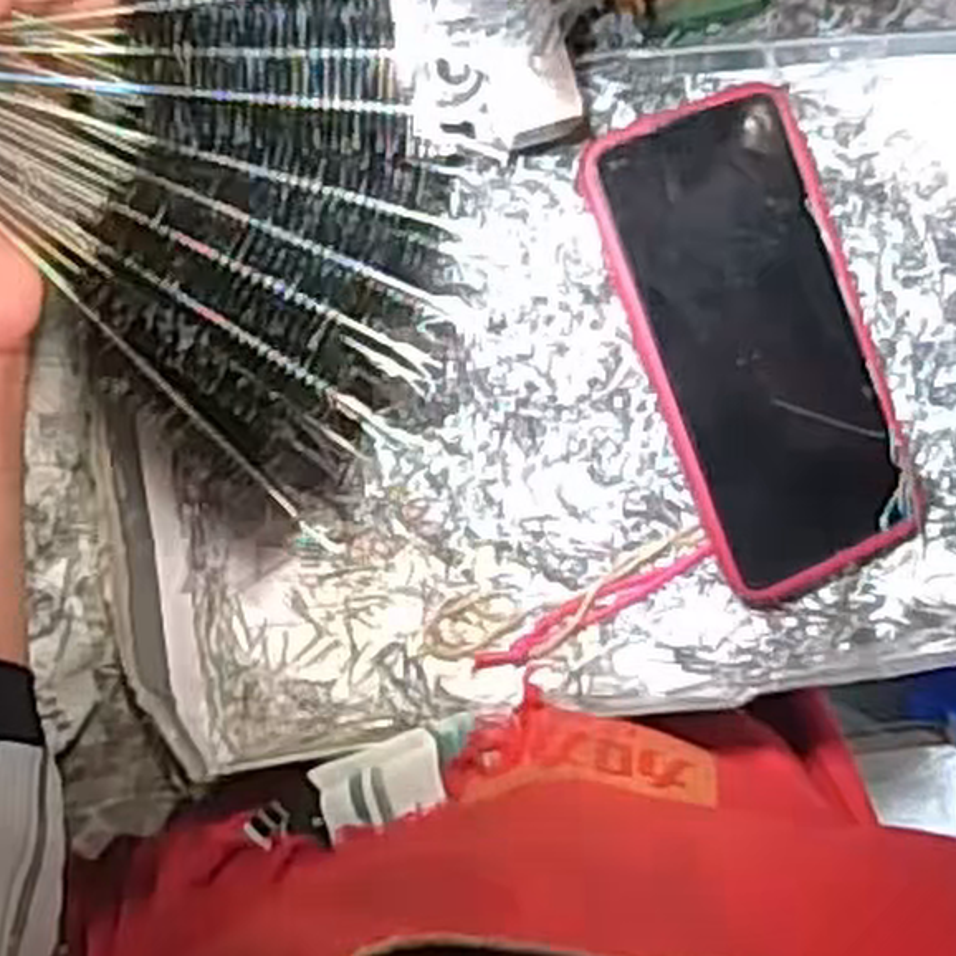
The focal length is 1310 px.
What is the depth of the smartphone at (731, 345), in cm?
43.8
